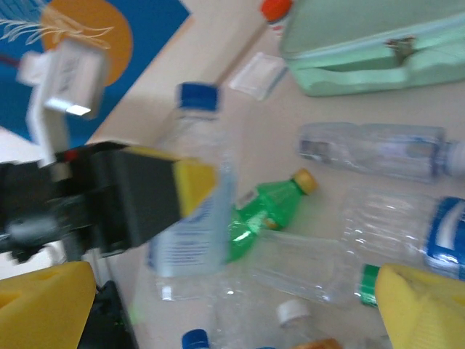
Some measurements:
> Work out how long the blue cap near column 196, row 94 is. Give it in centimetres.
3
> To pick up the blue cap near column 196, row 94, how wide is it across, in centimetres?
2
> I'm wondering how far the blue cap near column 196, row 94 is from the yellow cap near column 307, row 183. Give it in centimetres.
18
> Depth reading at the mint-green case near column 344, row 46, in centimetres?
33
